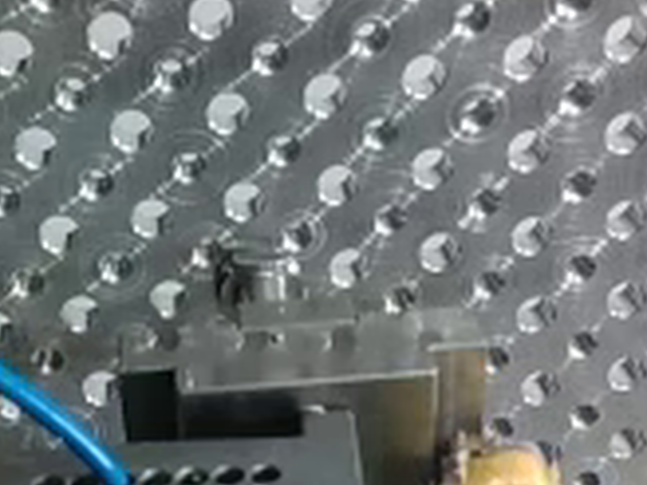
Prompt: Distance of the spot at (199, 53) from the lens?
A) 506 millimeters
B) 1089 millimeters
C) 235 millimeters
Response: C) 235 millimeters

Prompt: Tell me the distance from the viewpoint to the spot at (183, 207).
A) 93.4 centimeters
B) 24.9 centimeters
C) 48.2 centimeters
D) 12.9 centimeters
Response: B) 24.9 centimeters

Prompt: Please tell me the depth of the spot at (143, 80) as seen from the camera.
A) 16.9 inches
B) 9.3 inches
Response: B) 9.3 inches

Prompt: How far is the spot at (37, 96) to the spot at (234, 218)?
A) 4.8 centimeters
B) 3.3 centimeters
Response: A) 4.8 centimeters

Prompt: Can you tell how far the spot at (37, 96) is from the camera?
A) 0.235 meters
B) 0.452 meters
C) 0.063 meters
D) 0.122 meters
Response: A) 0.235 meters

